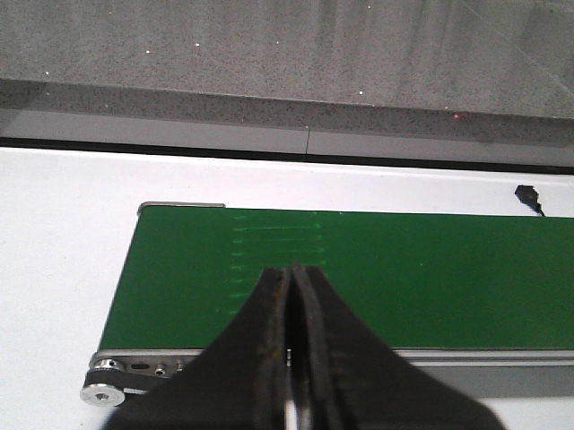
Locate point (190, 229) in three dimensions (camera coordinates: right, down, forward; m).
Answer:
(-0.087, 0.031, 0.393)

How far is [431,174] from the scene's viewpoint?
0.616m

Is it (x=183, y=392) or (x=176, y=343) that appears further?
(x=176, y=343)

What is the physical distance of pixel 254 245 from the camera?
386 millimetres

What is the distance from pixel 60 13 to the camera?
70.0 cm

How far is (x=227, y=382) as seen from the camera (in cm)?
6.4

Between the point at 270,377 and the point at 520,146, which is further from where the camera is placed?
the point at 520,146

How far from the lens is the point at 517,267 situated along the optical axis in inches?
15.45

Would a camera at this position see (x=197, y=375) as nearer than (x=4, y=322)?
Yes

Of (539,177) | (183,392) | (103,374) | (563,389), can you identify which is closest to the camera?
(183,392)

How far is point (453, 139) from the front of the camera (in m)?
0.596

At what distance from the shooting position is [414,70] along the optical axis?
2.148 feet

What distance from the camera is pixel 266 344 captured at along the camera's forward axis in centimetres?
7.6

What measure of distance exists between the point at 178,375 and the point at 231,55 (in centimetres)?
61.6

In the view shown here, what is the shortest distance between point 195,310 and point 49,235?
0.750 ft

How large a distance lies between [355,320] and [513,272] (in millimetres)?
355

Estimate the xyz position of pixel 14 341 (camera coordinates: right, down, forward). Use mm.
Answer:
(-227, 122, 369)

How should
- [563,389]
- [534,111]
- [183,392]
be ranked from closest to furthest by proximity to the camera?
1. [183,392]
2. [563,389]
3. [534,111]

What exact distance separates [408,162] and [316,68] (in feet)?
0.616

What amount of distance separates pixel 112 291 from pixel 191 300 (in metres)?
0.123

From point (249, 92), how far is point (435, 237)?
28.5 centimetres

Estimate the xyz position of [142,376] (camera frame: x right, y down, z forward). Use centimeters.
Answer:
(-9.5, 11.9, 29.0)

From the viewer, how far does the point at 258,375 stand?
0.066 meters
